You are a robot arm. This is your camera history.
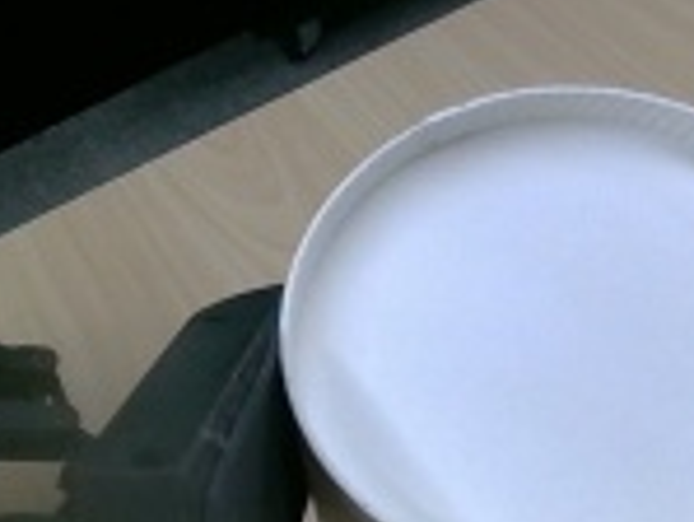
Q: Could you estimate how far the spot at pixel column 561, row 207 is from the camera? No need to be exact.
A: I'd estimate 91 mm.
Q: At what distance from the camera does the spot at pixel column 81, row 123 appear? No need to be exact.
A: Depth: 1547 mm.
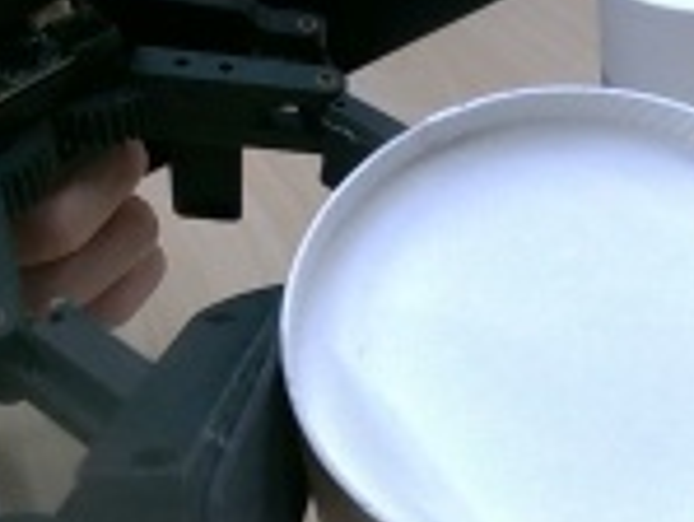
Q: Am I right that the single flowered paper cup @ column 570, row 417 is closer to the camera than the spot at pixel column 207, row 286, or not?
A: yes
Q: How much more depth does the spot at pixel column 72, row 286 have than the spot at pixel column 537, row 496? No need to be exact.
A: Roughly 178 mm.
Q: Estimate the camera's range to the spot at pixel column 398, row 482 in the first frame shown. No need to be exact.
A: 78 mm from the camera.
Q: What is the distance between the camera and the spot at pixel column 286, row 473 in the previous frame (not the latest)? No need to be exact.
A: Approximately 89 mm.
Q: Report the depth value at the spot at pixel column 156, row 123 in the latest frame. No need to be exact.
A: I'd say 243 mm.
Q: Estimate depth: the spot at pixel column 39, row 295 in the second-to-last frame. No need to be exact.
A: Roughly 473 mm from the viewpoint.
